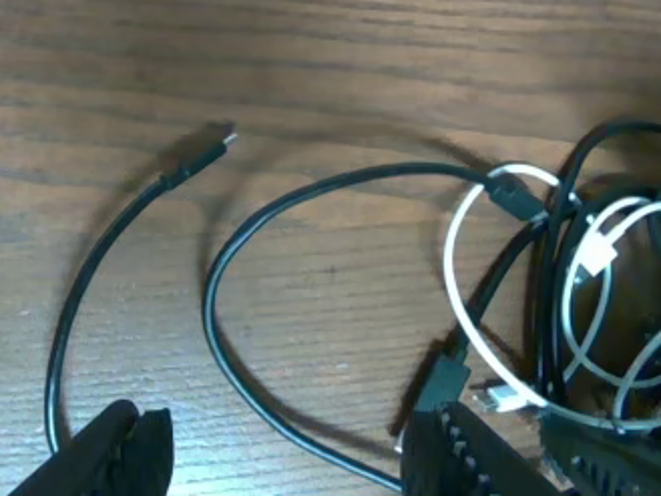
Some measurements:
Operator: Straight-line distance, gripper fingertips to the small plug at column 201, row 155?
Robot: The small plug at column 201, row 155 is 155mm away.
